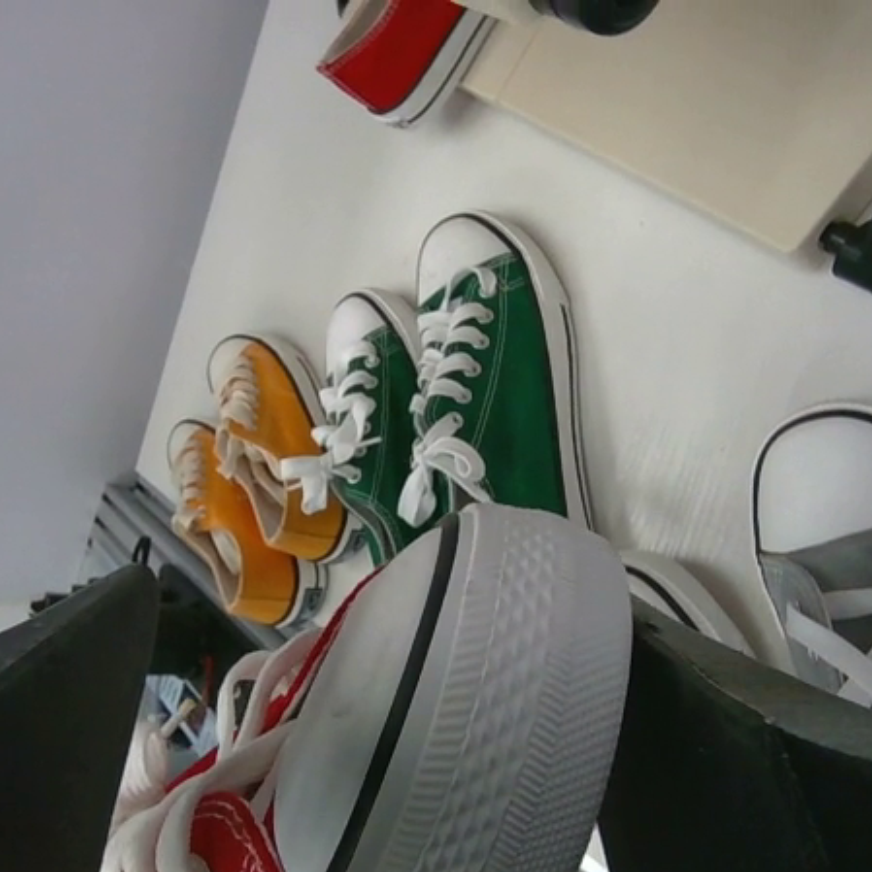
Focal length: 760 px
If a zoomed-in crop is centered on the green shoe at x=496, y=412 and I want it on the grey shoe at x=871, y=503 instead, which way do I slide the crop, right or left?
right
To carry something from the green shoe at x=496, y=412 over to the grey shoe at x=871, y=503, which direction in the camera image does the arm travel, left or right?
right
